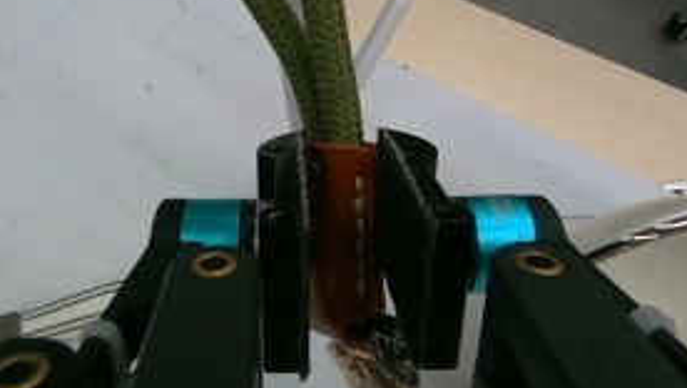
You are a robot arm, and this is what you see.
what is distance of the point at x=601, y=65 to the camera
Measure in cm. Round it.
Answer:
34
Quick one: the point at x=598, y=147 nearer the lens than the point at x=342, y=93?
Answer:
no
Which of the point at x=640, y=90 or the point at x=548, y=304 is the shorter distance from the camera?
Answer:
point at x=548, y=304
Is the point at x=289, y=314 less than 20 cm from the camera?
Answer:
yes
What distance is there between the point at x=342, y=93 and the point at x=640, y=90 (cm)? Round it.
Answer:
29
